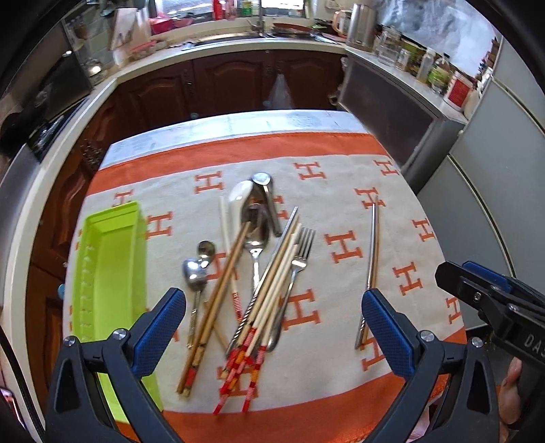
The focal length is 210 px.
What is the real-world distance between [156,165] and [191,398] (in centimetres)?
40.0

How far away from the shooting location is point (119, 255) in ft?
0.86

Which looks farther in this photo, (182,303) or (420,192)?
(420,192)

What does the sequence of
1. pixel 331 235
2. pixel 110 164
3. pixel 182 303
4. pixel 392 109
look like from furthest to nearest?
1. pixel 392 109
2. pixel 110 164
3. pixel 331 235
4. pixel 182 303

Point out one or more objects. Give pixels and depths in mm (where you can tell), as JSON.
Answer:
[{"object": "grey fridge", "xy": [493, 170]}, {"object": "large spoon", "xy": [253, 234], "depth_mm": 274}, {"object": "fork", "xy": [300, 256], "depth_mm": 276}, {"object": "lime green tray", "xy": [109, 272], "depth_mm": 246}, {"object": "orange-and-cream cloth", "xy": [340, 190], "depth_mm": 335}, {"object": "white ceramic spoon", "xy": [238, 197], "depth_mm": 296}]

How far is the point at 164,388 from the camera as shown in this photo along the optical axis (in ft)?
0.59

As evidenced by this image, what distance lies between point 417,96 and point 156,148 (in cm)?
79.8

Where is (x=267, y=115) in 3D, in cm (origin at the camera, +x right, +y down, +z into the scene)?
(-0.9, -28.0, 45.4)

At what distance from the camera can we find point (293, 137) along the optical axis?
400 mm

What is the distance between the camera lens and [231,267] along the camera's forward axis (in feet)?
0.83

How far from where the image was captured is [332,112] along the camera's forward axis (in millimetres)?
482

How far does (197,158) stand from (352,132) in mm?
346

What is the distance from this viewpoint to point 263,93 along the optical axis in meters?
0.87

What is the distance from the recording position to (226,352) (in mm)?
211

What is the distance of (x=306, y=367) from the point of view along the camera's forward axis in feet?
0.68

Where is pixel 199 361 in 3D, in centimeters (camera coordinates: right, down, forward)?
(-8.3, 15.2, 19.9)

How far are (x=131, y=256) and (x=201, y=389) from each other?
182 mm
